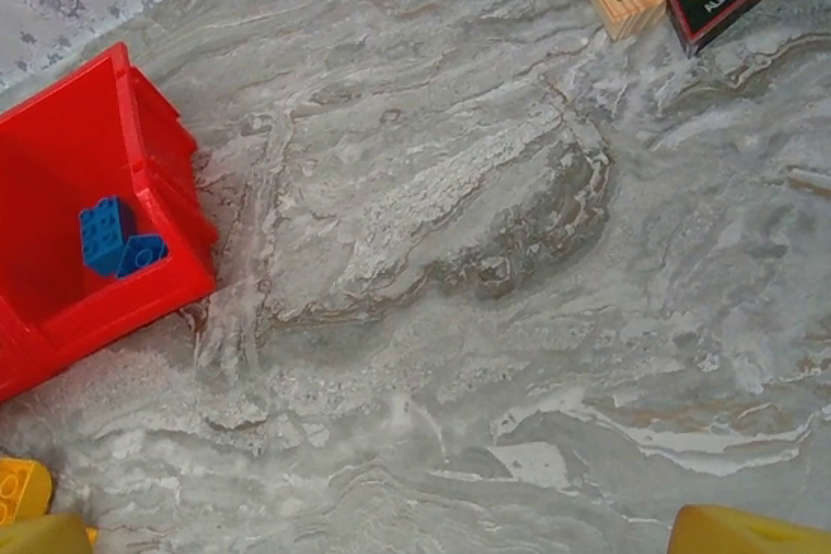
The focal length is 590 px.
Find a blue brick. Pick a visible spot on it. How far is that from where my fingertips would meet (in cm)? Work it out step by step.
Where the fingertips would meet: pixel (381, 539), depth ≈ 9.3 cm
Blue brick: pixel (109, 221), depth ≈ 39.9 cm
Ahead = object depth − fingertip depth = 39.9 − 9.3 = 30.6 cm
Right of the fingertips ≈ -18.2 cm
Down from the fingertips ≈ -10.0 cm
Total distance = √(ahead² + right² + down²) = √(30.6² + (-18.2)² + (-10.0)²) = 37.0 cm
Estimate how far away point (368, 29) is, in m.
0.421
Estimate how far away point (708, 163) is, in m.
0.291
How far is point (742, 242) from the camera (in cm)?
27.0
